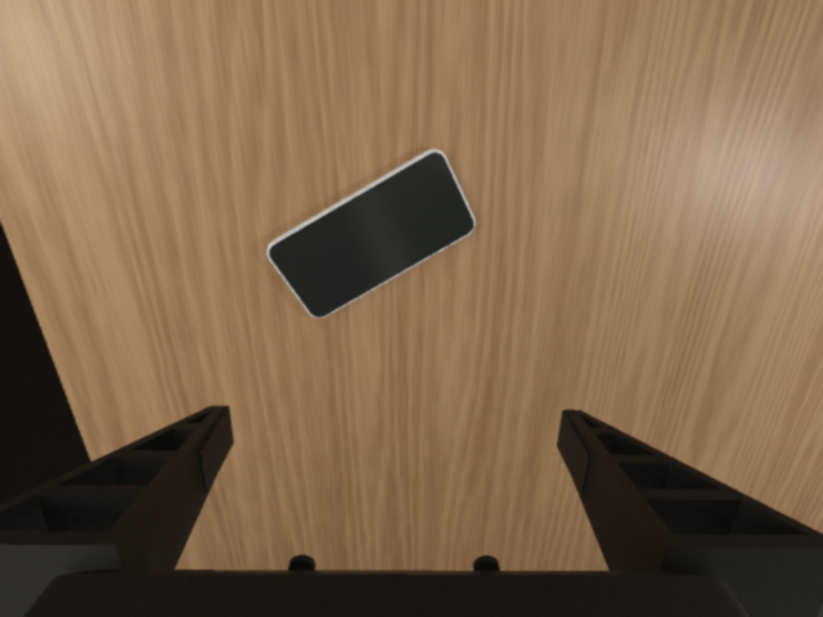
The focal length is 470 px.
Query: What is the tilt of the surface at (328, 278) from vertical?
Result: 90 deg
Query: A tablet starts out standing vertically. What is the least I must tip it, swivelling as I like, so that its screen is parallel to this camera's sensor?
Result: 62 deg
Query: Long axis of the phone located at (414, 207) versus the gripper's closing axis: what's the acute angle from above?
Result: 29 deg
